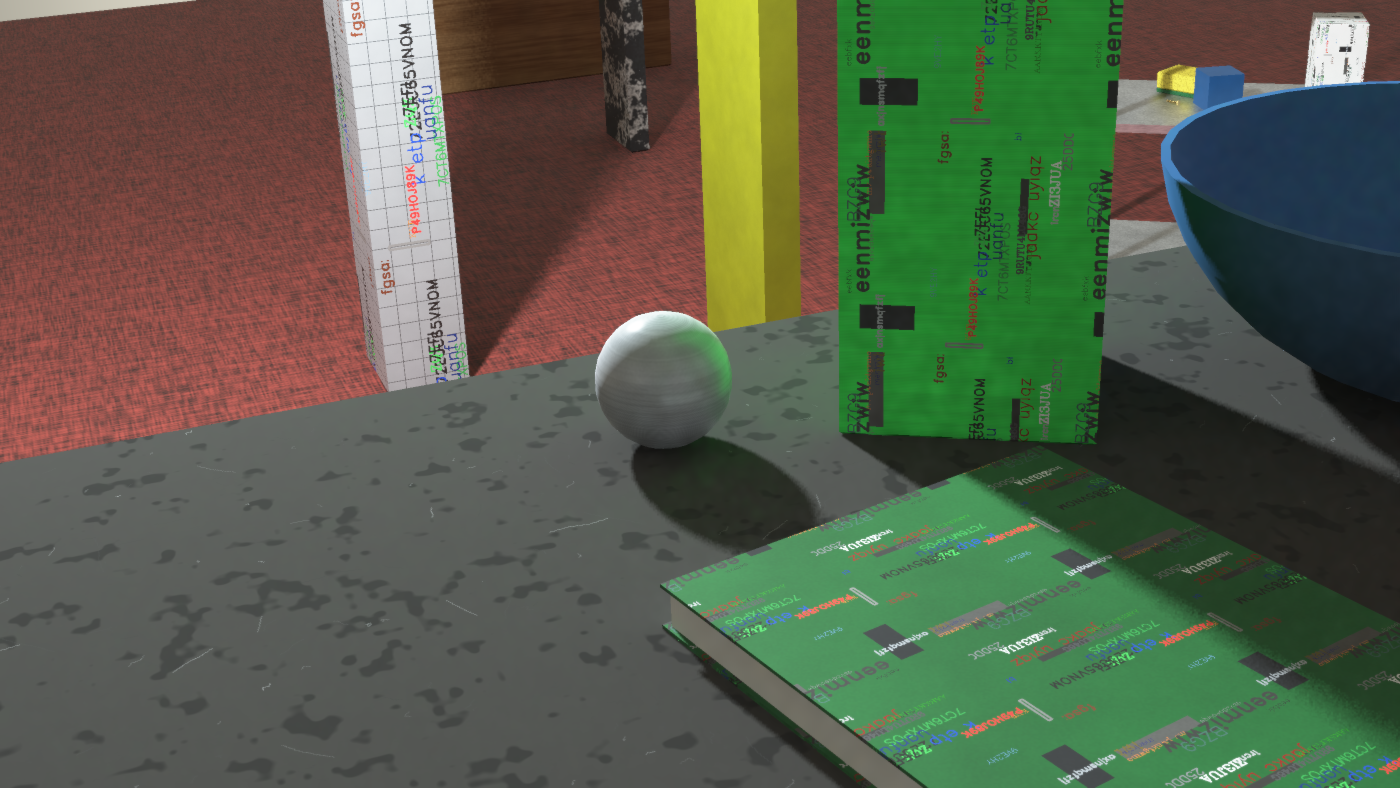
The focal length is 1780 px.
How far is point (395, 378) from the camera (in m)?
2.280
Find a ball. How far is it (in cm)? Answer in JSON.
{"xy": [663, 379], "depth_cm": 49.5}
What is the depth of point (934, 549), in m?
0.434
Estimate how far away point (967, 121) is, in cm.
47.8
